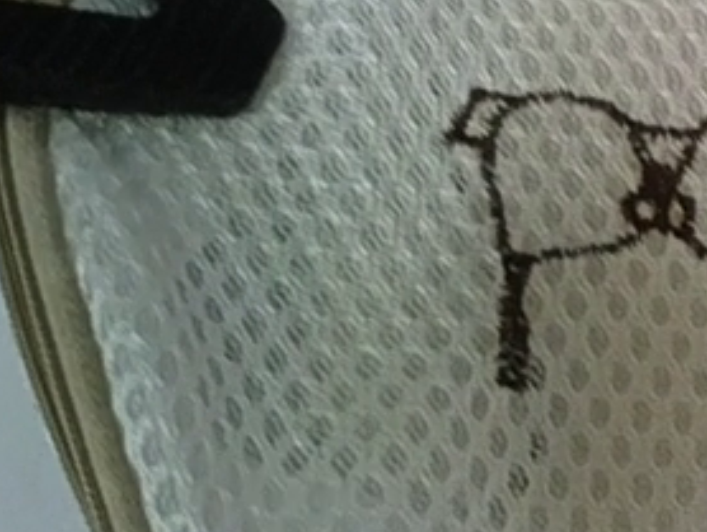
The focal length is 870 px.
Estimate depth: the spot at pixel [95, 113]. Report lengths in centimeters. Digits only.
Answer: 9.9
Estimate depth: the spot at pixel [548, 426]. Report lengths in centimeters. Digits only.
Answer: 9.3
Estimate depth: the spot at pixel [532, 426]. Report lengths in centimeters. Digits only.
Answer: 9.3
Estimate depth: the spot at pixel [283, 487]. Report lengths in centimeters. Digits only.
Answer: 9.1
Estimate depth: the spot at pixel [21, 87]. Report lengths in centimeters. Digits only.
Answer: 9.3
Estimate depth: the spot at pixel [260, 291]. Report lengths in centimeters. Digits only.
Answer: 9.8
